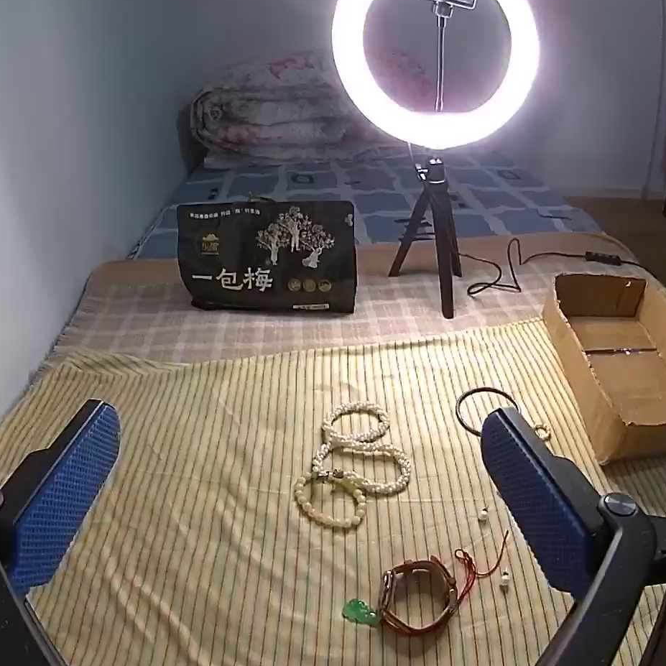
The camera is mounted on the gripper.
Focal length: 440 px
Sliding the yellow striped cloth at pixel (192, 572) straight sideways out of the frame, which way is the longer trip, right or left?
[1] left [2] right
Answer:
[2]
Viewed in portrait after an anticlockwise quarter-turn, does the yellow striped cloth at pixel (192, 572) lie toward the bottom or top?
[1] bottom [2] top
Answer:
[1]
